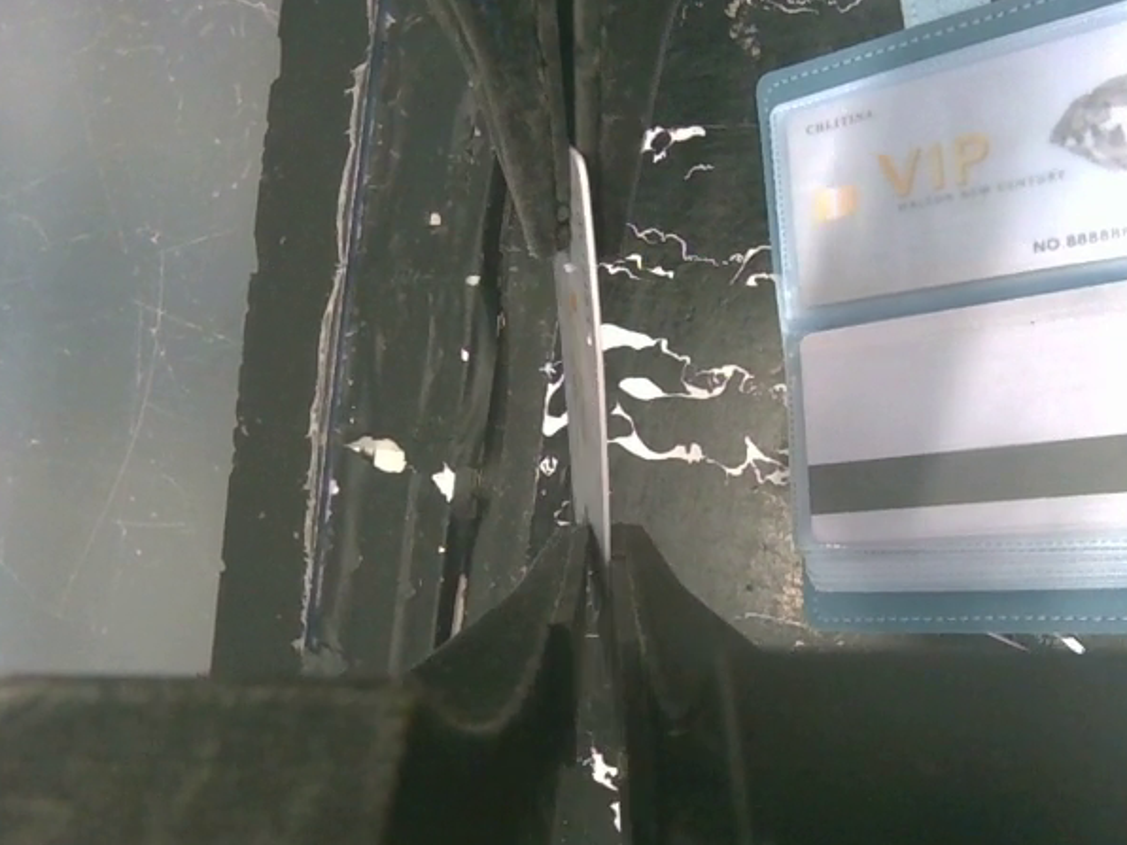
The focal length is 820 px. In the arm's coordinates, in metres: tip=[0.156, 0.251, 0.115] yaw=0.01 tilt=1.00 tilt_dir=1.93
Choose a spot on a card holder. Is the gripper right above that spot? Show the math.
Card holder: at (1022, 484)
Spot straight below the gripper: (762, 511)
Offset right in the picture ≈ 0.069 m
Offset up in the picture ≈ 0.008 m
Picture right, in the arm's axes = (cos(yaw), sin(yaw)) = (cos(0.01), sin(0.01)) = (1.000, 0.010)
Picture up, in the arm's axes = (-sin(yaw), cos(yaw)) = (-0.010, 1.000)
Move = offset right × picture right + offset up × picture up = 0.069 × (1.000, 0.010) + 0.008 × (-0.010, 1.000) = (0.069, 0.009) m
Goal = tip + move = (0.156, 0.251) + (0.069, 0.009) = (0.225, 0.260) m
Length of the move = √(0.069² + 0.009²) = 0.070 m
Lined up (within 0.02 m)? 0.070 ≥ 0.02, so no
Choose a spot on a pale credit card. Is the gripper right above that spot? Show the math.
Pale credit card: at (976, 171)
Spot straight below the gripper: (762, 511)
Offset right in the picture ≈ 0.061 m
Offset up in the picture ≈ 0.085 m
Picture right, in the arm's axes = (cos(yaw), sin(yaw)) = (cos(0.01), sin(0.01)) = (1.000, 0.010)
Picture up, in the arm's axes = (-sin(yaw), cos(yaw)) = (-0.010, 1.000)
Move = offset right × picture right + offset up × picture up = 0.061 × (1.000, 0.010) + 0.085 × (-0.010, 1.000) = (0.060, 0.086) m
Goal = tip + move = (0.156, 0.251) + (0.060, 0.086) = (0.216, 0.337) m
Length of the move = √(0.060² + 0.086²) = 0.105 m
Lined up (within 0.02 m)? 0.105 ≥ 0.02, so no
